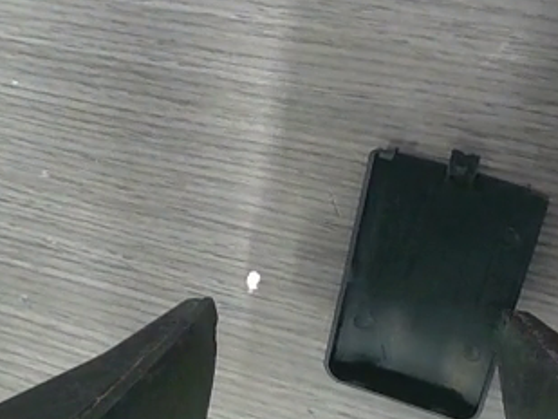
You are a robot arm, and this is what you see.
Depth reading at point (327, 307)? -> 0.170 m.
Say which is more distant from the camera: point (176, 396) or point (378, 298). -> Point (378, 298).
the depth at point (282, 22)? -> 0.156 m.
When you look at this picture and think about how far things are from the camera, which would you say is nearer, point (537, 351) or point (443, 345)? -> Point (537, 351).
